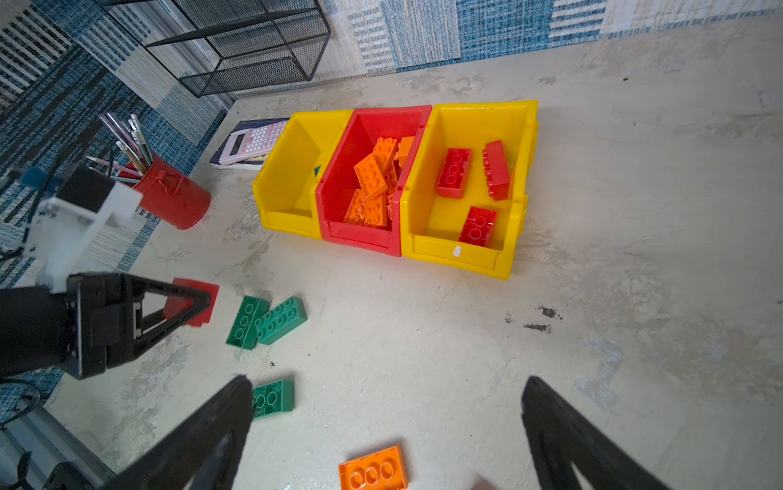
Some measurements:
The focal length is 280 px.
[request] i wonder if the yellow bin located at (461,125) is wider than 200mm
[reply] no
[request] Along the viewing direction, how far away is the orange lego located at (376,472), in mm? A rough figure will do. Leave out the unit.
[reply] 259
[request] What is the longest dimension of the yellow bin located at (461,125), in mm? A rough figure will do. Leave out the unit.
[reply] 180
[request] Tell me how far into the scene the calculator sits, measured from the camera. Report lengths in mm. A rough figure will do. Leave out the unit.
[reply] 561
